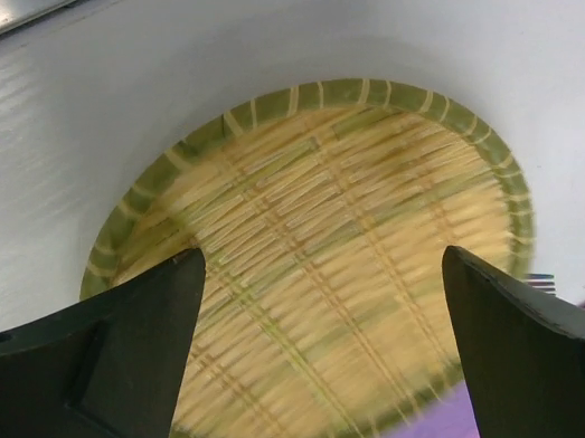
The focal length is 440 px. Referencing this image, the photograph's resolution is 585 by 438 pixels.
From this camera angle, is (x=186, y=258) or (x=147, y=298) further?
(x=186, y=258)

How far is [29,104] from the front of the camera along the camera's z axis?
0.396ft

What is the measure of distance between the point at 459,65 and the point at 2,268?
0.172m

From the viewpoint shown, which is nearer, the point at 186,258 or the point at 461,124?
the point at 186,258

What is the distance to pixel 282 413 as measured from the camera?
197 mm

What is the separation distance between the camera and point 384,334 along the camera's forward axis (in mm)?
210

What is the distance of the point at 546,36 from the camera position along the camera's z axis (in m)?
0.161

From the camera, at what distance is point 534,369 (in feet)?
0.271

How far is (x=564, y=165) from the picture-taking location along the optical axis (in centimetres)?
20.7

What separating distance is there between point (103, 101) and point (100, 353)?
0.074m

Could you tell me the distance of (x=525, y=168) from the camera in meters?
0.199

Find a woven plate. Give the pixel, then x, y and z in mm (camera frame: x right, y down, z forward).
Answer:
(324, 269), at (13, 21, 178)

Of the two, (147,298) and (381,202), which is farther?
(381,202)

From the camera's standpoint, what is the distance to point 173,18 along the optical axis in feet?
0.391

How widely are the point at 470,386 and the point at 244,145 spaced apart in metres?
0.098

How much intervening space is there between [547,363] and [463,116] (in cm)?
10.8

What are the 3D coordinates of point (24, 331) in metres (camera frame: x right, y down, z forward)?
(-0.050, 0.021, 0.085)

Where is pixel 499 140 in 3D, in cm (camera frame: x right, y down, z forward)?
(8.5, -3.2, 17.2)
